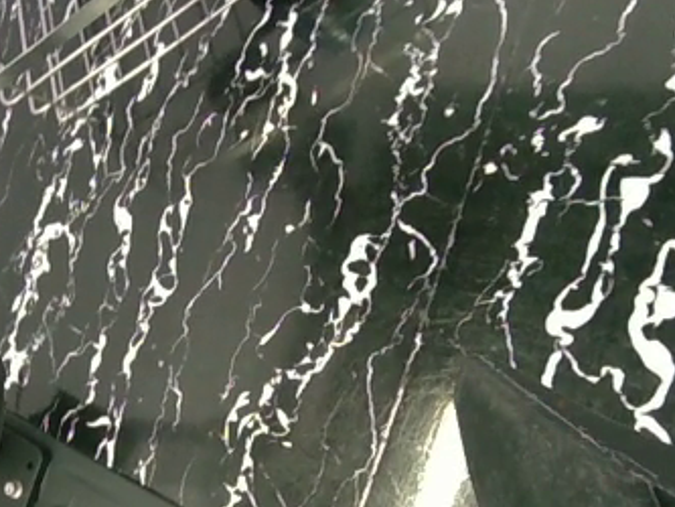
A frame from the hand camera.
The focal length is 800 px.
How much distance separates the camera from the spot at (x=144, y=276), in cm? 58.2cm
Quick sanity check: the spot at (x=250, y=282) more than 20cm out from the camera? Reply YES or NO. YES
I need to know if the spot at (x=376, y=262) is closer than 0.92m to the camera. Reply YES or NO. YES
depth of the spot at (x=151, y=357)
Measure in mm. 557mm
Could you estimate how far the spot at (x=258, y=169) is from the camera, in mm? 561mm
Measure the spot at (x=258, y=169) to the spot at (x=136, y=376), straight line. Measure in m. 0.172m
